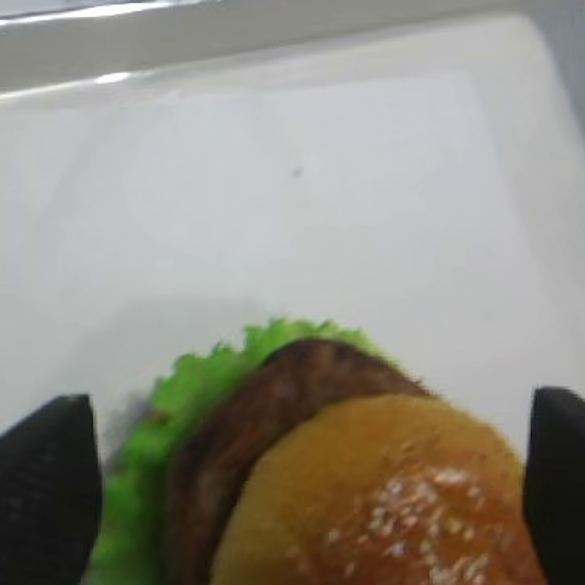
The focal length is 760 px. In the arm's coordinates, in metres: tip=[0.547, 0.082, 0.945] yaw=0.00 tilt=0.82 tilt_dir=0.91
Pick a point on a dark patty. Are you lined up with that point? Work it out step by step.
Dark patty: pixel (258, 411)
Going straight down, the gripper lands at: (141, 477)
Error right in the picture ≈ 0.021 m
Error up in the picture ≈ 0.015 m
Picture right, in the arm's axes = (cos(yaw), sin(yaw)) = (cos(0.00), sin(0.00)) = (1.000, 0.000)
Picture up, in the arm's axes = (-sin(yaw), cos(yaw)) = (0.000, 1.000)
Move = error right × picture right + error up × picture up = 0.021 × (1.000, 0.000) + 0.015 × (0.000, 1.000) = (0.021, 0.015) m
New position = tip + move = (0.547, 0.082) + (0.021, 0.015) = (0.568, 0.097) m
Length of the move = √(0.021² + 0.015²) = 0.026 m
Lined up (within 0.02 m)? 0.026 ≥ 0.02, so no
